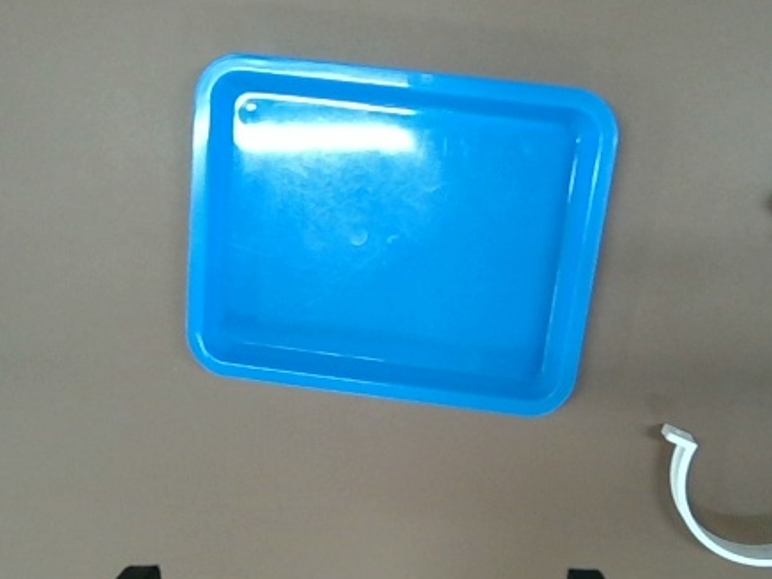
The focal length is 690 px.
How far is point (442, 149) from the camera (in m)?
0.559
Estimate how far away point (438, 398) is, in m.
0.581
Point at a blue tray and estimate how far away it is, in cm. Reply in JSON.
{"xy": [394, 240], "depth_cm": 57.9}
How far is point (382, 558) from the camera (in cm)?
65.1
